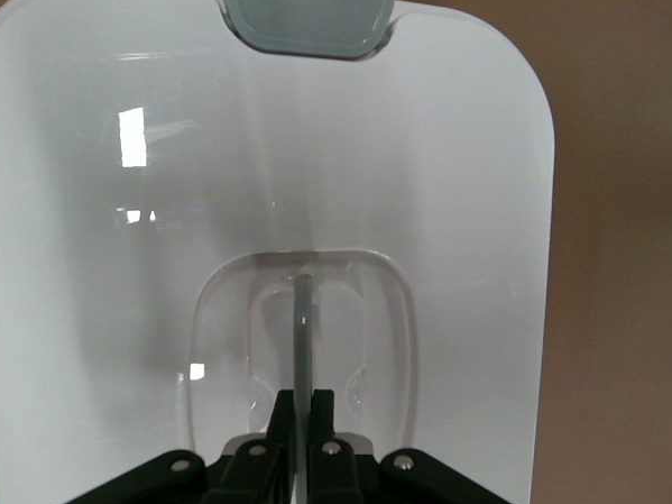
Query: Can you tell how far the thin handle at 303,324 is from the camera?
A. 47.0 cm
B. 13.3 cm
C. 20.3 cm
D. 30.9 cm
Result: C.
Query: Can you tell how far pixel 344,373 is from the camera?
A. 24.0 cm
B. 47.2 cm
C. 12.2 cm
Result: A.
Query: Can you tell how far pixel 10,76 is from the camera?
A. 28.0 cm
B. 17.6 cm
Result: B.
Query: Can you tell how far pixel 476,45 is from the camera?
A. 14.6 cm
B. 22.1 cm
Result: B.
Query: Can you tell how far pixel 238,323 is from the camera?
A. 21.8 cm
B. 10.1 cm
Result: A.
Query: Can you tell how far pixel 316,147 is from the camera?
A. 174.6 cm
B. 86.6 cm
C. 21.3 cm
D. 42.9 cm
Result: C.
